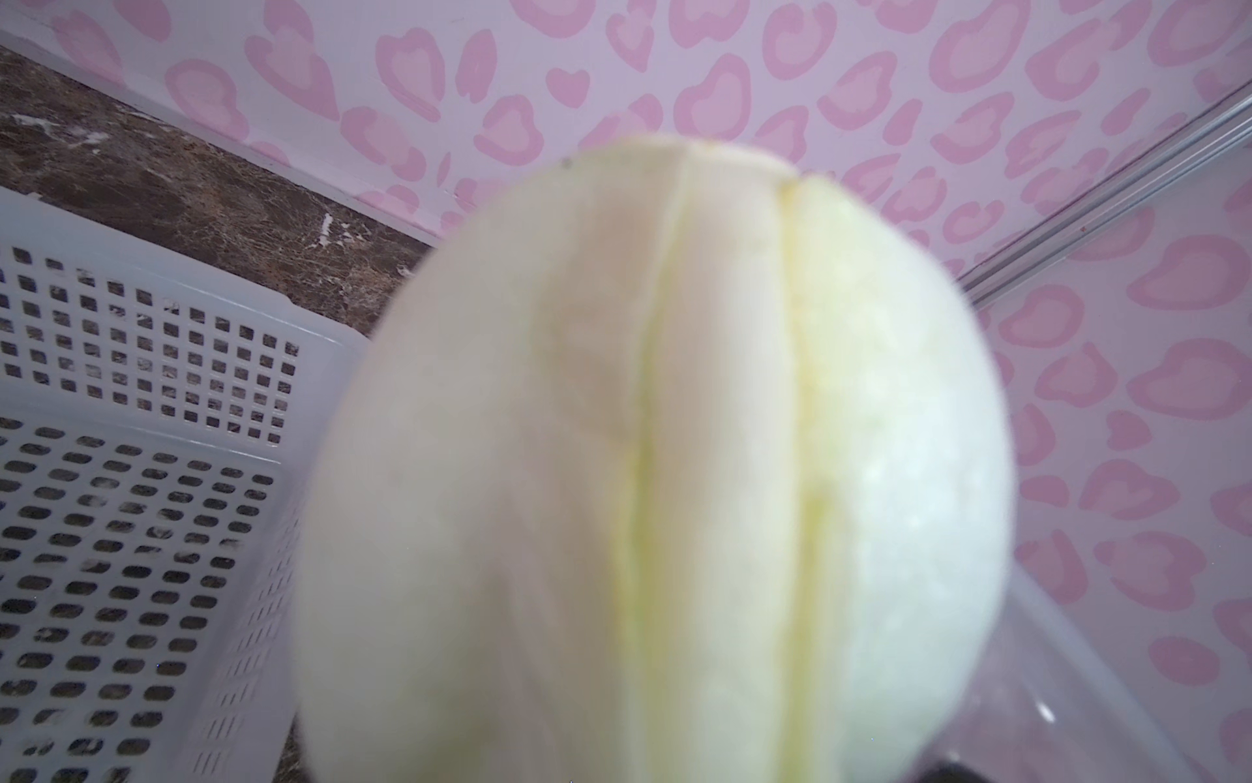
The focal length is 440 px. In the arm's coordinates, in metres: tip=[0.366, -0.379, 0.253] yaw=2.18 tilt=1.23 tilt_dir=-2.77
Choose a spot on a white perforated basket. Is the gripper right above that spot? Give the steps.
White perforated basket: pixel (171, 379)
Going straight down, the gripper lands at: (364, 729)
Offset right in the picture ≈ -0.152 m
Offset up in the picture ≈ 0.139 m
Picture right, in the arm's axes = (cos(yaw), sin(yaw)) = (cos(2.18), sin(2.18)) = (-0.572, 0.820)
Picture up, in the arm's axes = (-sin(yaw), cos(yaw)) = (-0.820, -0.572)
Move = offset right · picture right + offset up · picture up = -0.152 · (-0.572, 0.820) + 0.139 · (-0.820, -0.572) = (-0.027, -0.204) m
New position = tip + move = (0.366, -0.379) + (-0.027, -0.204) = (0.339, -0.583) m
Distance to move = √((-0.027)² + (-0.204)²) = 0.206 m
Lined up (within 0.02 m)? 0.206 ≥ 0.02, so no
